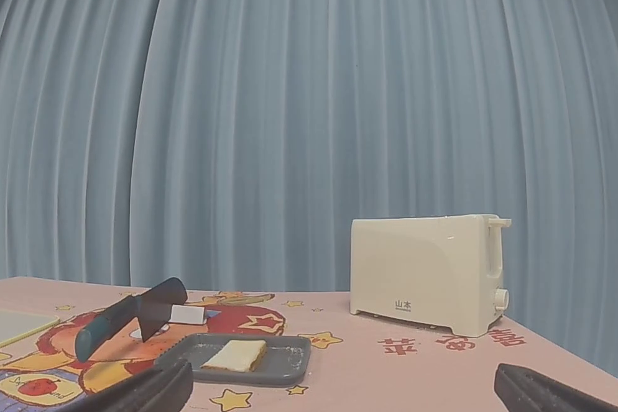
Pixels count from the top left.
Query: Going by the photo, to move the grey plate at (286,359) to where the cream toaster is, would you go right or left?
Result: right
Query: Looking from the cream toaster in the image, is the grey plate at (286,359) up or down?
Result: down
Query: Considering only width, is the cream toaster too wide to pass between fingers opened to 10 in? Answer yes or no.
Result: no
